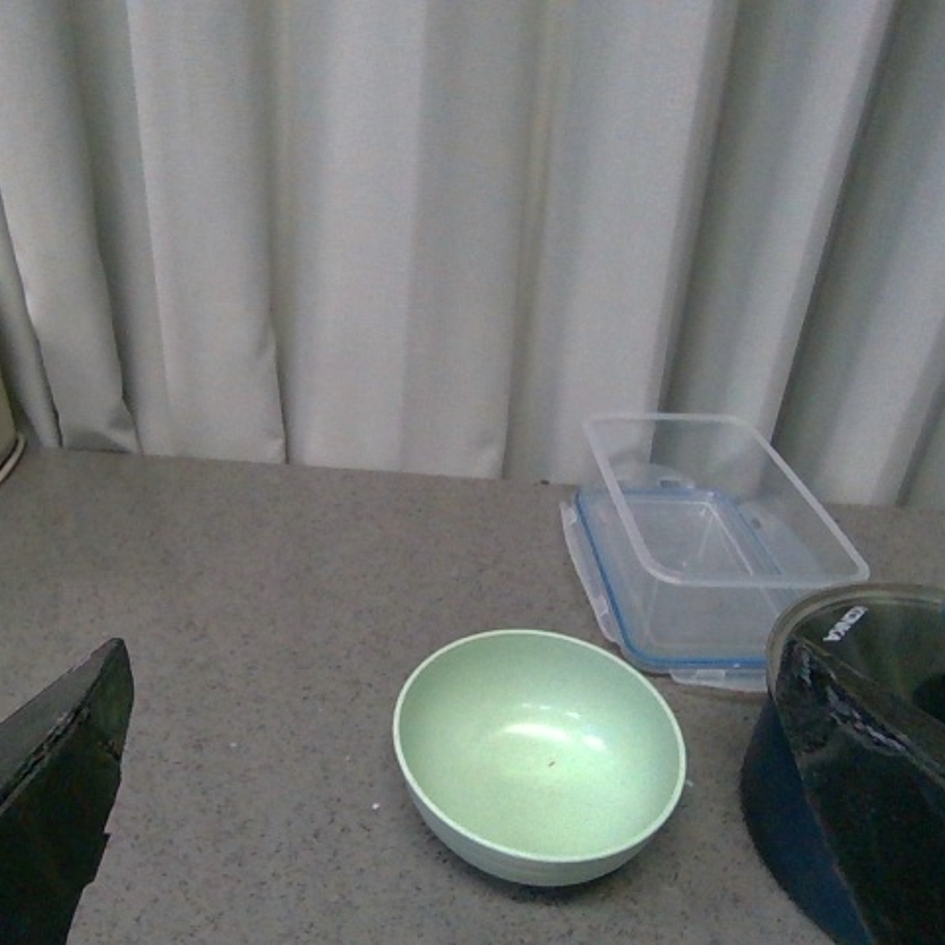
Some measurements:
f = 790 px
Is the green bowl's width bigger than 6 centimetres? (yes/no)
yes
